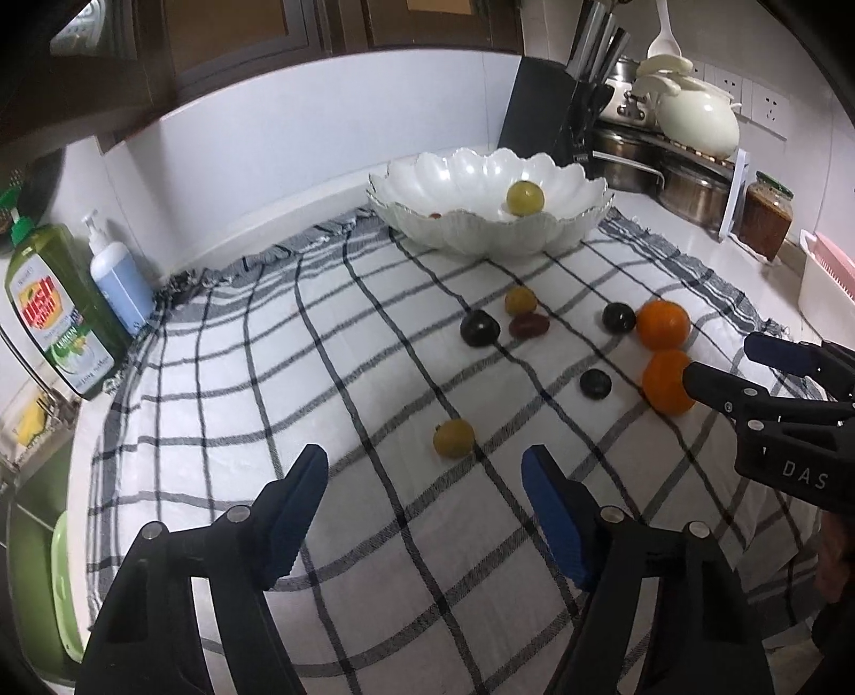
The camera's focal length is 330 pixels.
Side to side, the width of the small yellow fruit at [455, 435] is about 2 cm.
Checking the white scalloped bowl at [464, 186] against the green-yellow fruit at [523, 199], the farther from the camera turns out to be the white scalloped bowl.
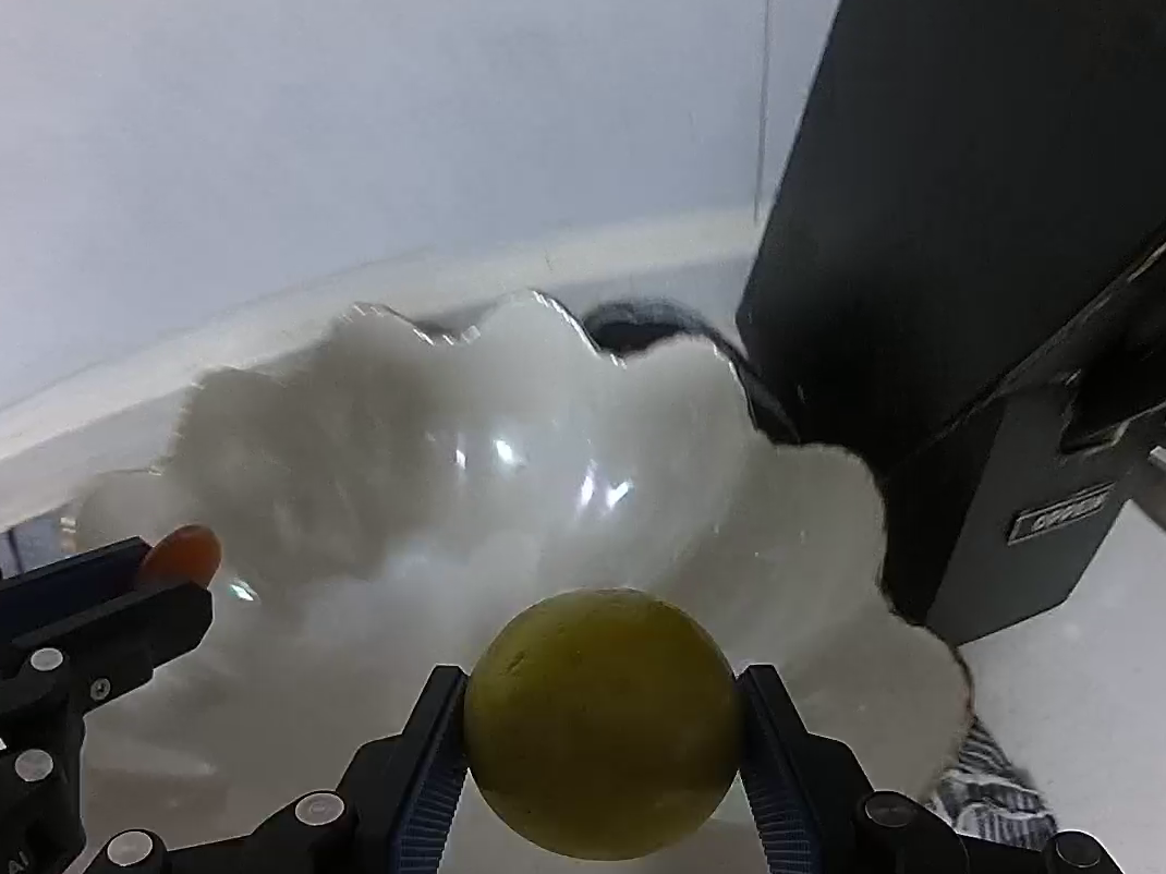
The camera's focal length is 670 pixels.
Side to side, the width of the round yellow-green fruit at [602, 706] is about 4 cm.
